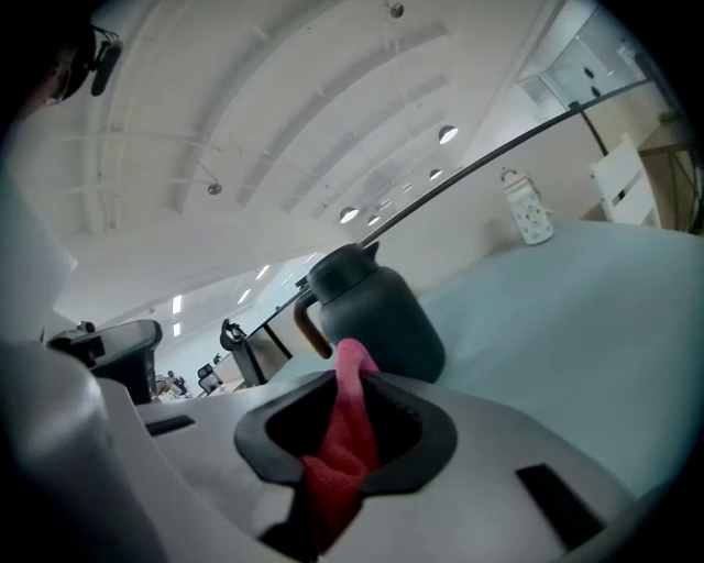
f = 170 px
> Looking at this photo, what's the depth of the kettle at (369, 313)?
Roughly 18.3 cm.
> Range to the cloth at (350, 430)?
The camera is 8.0 cm from the cloth at (350, 430).
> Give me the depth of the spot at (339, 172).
Depth: 401.3 cm.
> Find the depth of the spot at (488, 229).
Close to 39.3 cm.
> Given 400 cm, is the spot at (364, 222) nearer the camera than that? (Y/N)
N
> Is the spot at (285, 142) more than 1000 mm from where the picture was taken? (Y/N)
Y
